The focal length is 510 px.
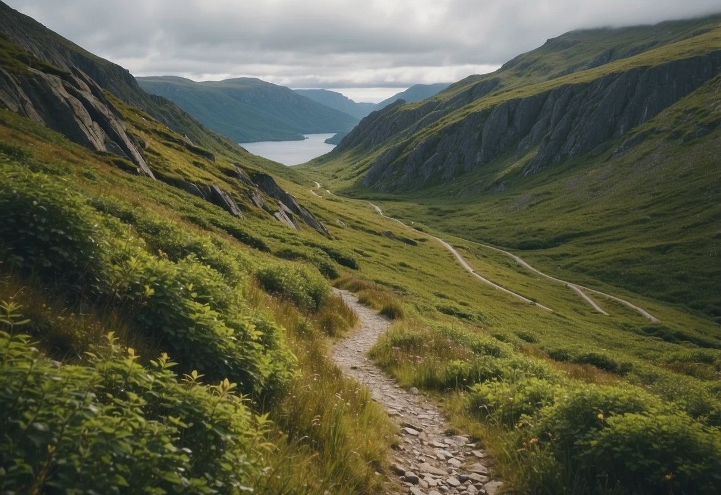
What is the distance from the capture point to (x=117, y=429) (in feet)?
12.9

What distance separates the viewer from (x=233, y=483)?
14.5 ft

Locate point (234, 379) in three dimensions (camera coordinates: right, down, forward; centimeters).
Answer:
(-173, 181, 695)

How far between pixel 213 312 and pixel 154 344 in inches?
34.7

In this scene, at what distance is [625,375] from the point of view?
25.2 metres

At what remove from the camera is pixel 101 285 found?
7.66 metres

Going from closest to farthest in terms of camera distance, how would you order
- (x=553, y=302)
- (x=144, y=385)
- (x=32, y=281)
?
(x=144, y=385) < (x=32, y=281) < (x=553, y=302)

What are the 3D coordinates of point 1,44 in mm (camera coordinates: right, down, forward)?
(-42628, -24031, 60062)

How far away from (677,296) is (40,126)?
85.0m

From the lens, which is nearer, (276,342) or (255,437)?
(255,437)

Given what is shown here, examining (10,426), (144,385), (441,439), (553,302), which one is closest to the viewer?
(10,426)

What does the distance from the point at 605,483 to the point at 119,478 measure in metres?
5.60

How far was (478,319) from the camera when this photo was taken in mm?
34875

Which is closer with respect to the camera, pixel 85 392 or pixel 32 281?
pixel 85 392

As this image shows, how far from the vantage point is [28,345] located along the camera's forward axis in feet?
17.5

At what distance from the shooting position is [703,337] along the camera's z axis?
56.0m

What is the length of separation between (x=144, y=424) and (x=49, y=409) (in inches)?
27.1

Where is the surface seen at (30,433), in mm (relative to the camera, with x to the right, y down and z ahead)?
(-2363, 1330, 3623)

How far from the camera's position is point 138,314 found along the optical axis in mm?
7359

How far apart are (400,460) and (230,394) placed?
9.99 ft

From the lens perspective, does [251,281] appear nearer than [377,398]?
No

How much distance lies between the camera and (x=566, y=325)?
48.8m

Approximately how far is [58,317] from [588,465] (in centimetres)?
705
